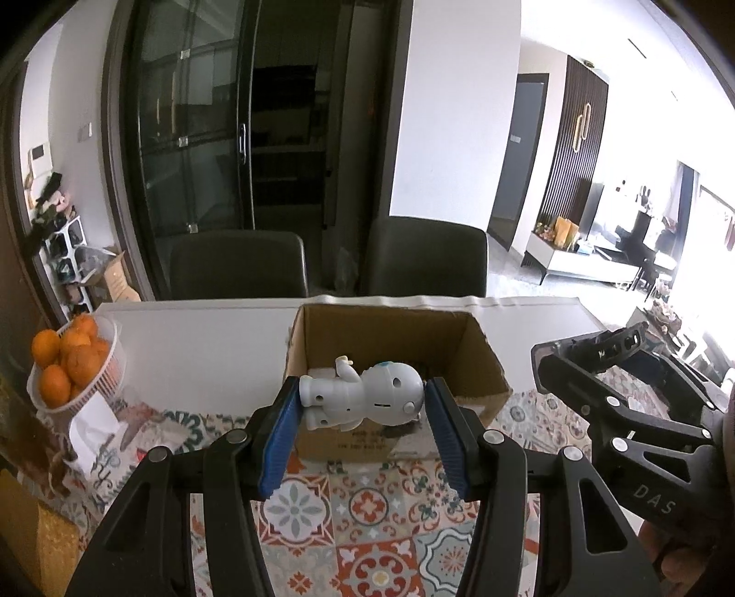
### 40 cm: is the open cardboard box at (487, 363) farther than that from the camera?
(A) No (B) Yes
A

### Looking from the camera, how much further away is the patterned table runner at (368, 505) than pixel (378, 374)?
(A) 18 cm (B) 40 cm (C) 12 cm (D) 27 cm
A

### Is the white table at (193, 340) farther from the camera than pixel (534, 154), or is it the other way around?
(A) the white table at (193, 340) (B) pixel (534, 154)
B

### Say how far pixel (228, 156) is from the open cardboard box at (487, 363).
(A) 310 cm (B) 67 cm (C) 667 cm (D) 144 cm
D

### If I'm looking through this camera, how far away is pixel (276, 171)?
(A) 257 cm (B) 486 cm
A

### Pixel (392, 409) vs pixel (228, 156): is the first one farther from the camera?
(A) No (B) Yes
A

